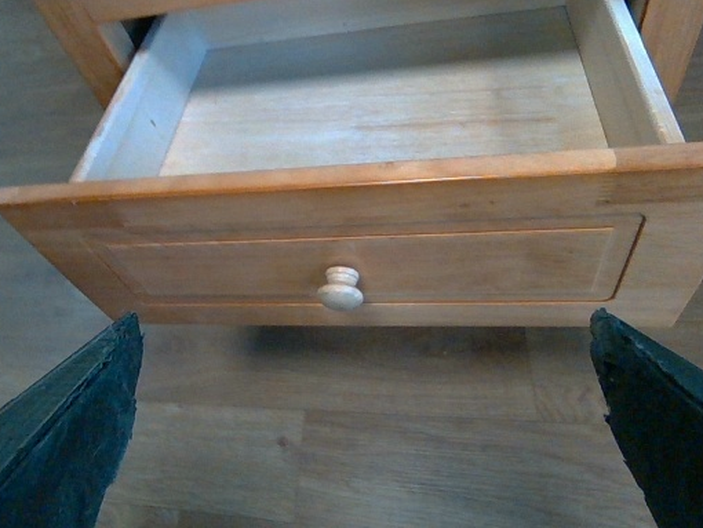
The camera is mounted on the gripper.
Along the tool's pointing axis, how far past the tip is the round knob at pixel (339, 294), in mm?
149

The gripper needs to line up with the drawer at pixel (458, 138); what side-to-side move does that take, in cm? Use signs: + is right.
9.8

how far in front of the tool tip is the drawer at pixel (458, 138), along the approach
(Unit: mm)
293

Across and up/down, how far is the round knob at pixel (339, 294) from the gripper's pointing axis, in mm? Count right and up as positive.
[6, -115]

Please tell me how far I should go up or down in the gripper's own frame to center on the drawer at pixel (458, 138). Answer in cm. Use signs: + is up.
-8.9

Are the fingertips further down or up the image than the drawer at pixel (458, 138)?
down

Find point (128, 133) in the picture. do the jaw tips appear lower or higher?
lower

